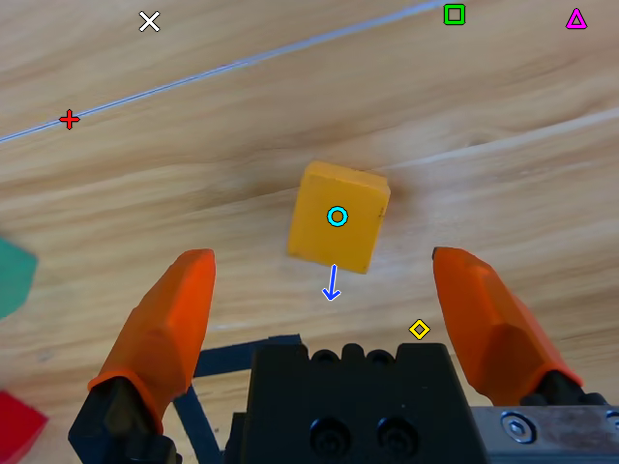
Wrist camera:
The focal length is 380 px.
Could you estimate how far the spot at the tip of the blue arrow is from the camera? 222 mm.
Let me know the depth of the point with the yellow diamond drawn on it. 222 mm.
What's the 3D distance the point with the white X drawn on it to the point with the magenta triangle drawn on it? 197 mm.
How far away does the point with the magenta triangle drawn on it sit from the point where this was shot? 165 mm.
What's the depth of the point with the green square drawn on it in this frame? 169 mm.
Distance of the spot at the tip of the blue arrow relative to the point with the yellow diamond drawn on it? 55 mm.
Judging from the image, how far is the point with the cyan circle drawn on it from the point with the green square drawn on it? 106 mm.
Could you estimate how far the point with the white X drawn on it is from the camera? 183 mm.
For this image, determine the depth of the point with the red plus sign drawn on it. 204 mm.
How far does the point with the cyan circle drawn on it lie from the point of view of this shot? 165 mm.
